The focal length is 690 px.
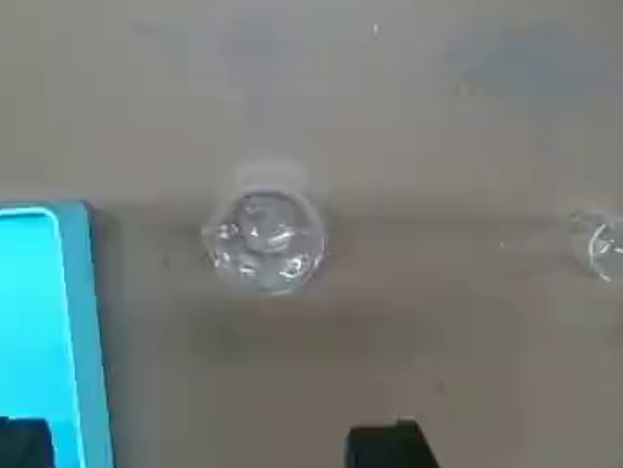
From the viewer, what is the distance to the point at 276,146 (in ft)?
1.809

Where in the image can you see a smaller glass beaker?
[618,248]

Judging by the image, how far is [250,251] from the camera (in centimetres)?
56.7

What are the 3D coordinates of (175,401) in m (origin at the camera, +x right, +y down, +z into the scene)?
(-0.118, 0.144, 0.590)

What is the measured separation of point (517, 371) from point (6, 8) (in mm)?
512

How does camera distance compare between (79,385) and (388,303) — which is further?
(388,303)

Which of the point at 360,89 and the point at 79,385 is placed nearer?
the point at 79,385

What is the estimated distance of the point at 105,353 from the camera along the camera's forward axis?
1.901 ft

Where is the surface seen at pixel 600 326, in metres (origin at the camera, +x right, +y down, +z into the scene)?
(0.237, 0.076, 0.591)

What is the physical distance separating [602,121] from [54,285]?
1.522 ft

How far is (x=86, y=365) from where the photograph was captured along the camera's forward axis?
1.730ft

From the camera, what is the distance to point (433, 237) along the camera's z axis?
571mm

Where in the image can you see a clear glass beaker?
(262,242)

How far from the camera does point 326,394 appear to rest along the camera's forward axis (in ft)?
1.949

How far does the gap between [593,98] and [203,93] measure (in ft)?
1.002

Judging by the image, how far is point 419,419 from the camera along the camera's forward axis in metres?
0.600

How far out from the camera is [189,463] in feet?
1.976

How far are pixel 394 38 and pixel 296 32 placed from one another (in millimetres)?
76
